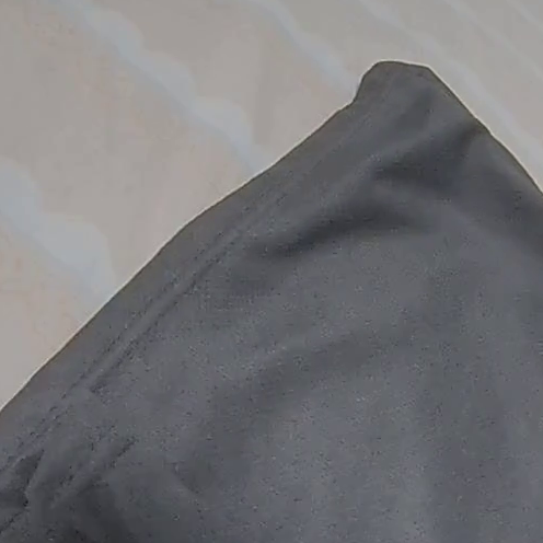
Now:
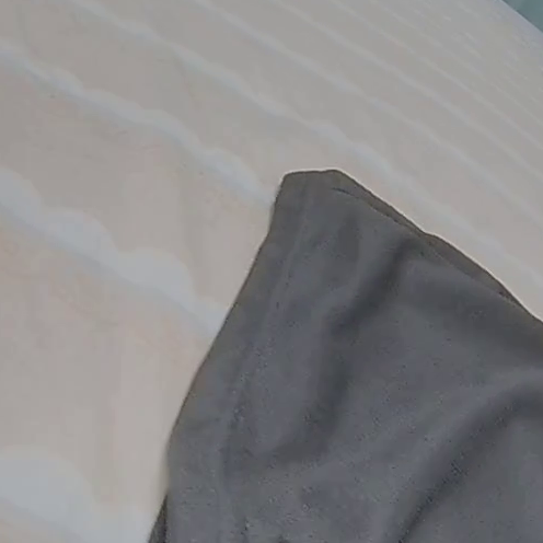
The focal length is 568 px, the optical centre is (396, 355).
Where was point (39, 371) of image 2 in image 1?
[101, 165]
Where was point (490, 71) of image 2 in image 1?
out of view
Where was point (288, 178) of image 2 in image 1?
[377, 65]
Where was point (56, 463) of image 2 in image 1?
[91, 233]
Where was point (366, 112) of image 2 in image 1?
[475, 36]
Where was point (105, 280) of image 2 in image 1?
[177, 113]
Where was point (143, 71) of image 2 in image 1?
out of view
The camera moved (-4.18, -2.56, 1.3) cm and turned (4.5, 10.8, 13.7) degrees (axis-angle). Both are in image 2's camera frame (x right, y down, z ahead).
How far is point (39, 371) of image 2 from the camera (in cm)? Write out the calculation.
In image 1: (101, 165)
Lens distortion: too large to triangulate
Depth by eye ≈ 13.6 cm
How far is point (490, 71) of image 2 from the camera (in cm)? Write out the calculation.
In image 1: out of view, so can't triangulate
Depth by eye ≈ 58.8 cm
